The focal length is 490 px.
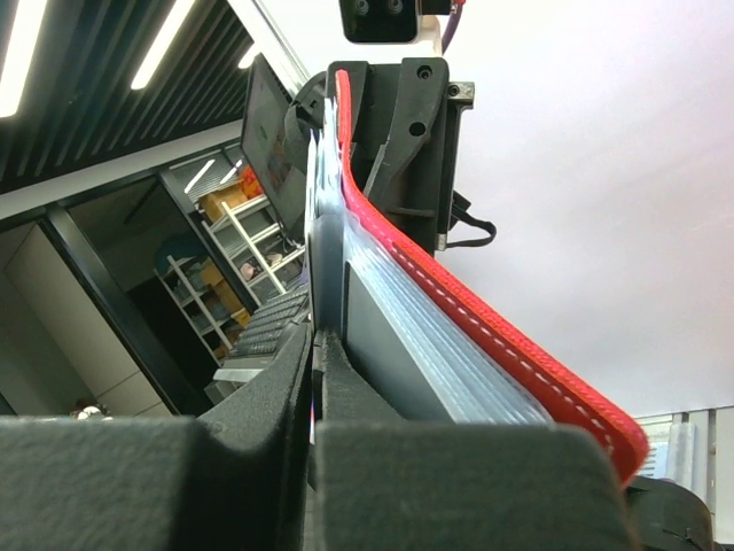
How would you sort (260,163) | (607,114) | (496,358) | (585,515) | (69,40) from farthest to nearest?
(69,40), (260,163), (607,114), (496,358), (585,515)

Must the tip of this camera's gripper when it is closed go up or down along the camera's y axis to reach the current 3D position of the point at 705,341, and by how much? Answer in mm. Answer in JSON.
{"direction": "down", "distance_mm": 60}

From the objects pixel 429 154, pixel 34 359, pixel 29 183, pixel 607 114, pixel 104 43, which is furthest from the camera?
pixel 34 359

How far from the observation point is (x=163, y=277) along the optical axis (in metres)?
4.33

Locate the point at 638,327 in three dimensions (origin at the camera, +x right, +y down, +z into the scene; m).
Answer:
(0.343, 0.066, 0.644)

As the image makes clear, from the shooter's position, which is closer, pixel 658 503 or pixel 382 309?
pixel 382 309

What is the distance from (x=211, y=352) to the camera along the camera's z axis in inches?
174.45

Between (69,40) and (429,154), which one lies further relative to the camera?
(69,40)

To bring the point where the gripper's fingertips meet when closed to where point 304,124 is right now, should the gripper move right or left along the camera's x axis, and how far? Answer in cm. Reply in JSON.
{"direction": "left", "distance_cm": 2.9}

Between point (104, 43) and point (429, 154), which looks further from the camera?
point (104, 43)

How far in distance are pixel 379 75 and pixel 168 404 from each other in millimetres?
3972

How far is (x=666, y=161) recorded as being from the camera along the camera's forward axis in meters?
0.55

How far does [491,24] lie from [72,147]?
3755 millimetres

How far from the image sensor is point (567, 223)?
63.2 centimetres

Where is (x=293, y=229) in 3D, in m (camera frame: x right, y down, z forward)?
(-0.126, -0.078, 0.826)

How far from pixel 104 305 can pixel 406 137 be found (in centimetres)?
400.3

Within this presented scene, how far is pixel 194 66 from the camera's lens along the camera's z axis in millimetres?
3627

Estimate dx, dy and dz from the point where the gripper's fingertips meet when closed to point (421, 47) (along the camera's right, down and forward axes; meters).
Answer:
(0.044, -0.141, 0.118)

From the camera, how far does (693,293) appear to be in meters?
0.59

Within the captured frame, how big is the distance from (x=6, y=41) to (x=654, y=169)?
8.927 ft

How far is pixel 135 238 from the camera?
4.29 metres

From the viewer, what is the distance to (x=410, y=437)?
33 millimetres

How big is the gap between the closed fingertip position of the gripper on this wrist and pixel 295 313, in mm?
550

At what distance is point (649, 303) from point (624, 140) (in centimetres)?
20.4

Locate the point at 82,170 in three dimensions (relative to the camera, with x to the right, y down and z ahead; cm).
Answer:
(-229.2, -84.3, 380.2)

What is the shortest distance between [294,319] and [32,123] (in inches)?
125.36

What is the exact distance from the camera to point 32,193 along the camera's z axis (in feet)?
11.49
